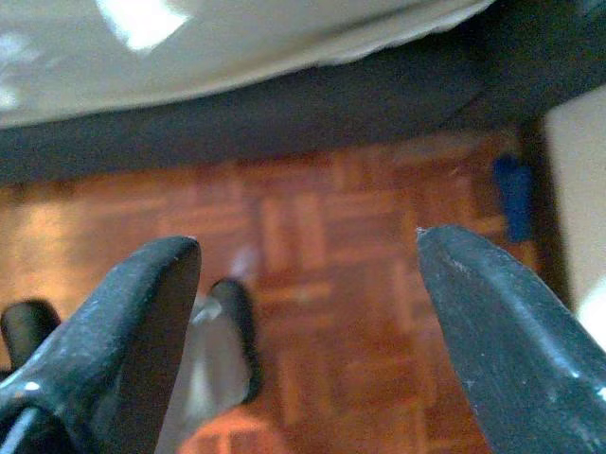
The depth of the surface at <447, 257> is 8.3 centimetres.
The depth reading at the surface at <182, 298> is 8.5 centimetres.
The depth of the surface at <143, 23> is 29.2 centimetres.
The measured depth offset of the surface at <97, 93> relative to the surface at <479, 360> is 31.6 centimetres.
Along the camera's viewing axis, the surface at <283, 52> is 34.8 centimetres out.
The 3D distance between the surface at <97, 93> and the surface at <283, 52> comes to 19.7 centimetres.
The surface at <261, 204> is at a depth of 68.3 centimetres.
